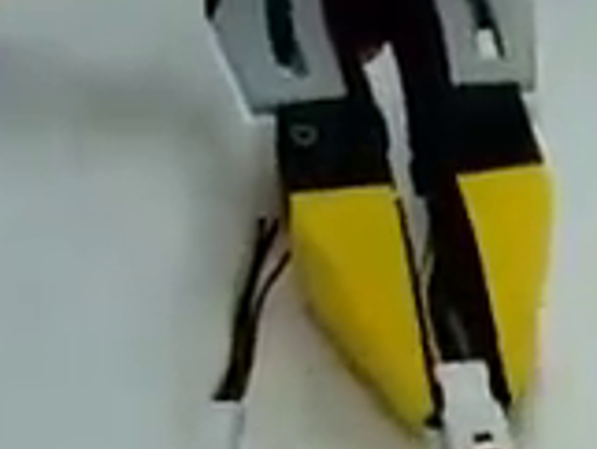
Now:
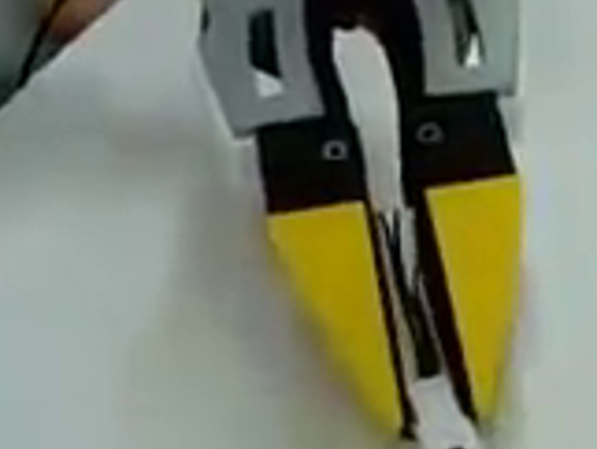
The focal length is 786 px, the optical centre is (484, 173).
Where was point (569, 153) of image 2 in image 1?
hidden
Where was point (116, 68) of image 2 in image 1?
[16, 26]
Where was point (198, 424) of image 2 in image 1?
[12, 376]
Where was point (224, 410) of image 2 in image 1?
[37, 363]
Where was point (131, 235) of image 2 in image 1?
out of view
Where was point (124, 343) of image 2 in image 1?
out of view
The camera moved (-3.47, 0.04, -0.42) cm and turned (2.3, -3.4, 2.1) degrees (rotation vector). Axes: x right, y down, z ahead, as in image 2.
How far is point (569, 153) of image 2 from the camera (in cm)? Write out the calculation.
In image 1: hidden, so can't triangulate
Estimated depth ≈ 28.6 cm
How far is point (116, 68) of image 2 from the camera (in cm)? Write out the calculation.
In image 1: (16, 26)
Lens distortion: too large to triangulate
Estimated depth ≈ 37.1 cm
